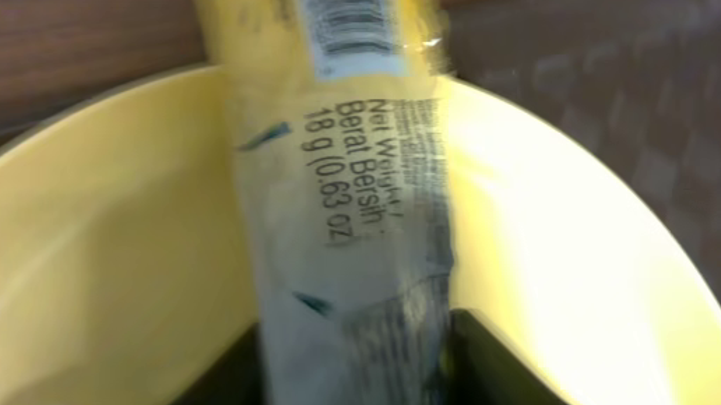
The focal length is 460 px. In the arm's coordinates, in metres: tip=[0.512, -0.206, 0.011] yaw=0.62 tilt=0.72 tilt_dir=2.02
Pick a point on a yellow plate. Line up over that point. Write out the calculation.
Yellow plate: pixel (84, 303)
Going straight down, the gripper lands at: (357, 333)
Offset right in the image ≈ -0.057 m
Offset up in the image ≈ 0.005 m
Image right, in the arm's axes = (cos(yaw), sin(yaw)) = (cos(0.62), sin(0.62)) = (0.814, 0.581)
Image up, in the arm's axes = (-sin(yaw), cos(yaw)) = (-0.581, 0.814)
Move = offset right × image right + offset up × image up = -0.057 × (0.814, 0.581) + 0.005 × (-0.581, 0.814) = (-0.049, -0.029) m
Goal = tip + move = (0.512, -0.206) + (-0.049, -0.029) = (0.463, -0.235) m
Length of the move = √((-0.049)² + (-0.029)²) = 0.057 m
Lined up before the move (within 0.02 m)? 0.057 ≥ 0.02, so no
